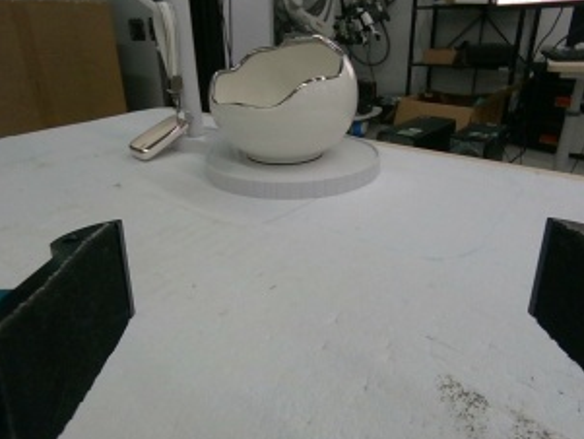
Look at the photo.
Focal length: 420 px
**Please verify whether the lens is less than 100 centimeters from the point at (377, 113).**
no

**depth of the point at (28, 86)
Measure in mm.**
1550 millimeters, roughly.

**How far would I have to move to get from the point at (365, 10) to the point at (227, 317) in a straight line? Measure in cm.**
Around 289.6 centimeters.

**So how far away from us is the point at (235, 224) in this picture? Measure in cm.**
The point at (235, 224) sits about 30.4 centimeters away.

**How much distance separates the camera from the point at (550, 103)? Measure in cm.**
237.3 centimeters or so.

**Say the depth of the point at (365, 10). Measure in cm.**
270.1 centimeters.

